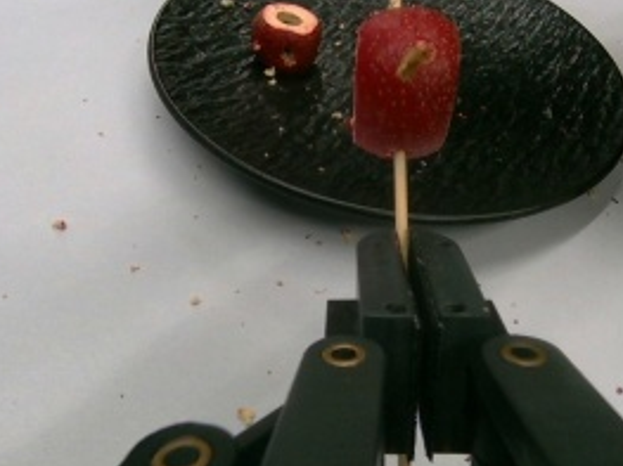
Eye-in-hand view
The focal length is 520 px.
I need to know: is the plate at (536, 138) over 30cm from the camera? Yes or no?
no
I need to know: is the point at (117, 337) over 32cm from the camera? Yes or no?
no
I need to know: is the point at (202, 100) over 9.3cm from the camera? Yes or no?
yes
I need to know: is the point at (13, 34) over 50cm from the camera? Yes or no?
no
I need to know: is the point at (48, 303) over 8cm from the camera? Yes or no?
yes
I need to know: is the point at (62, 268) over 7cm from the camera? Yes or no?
yes
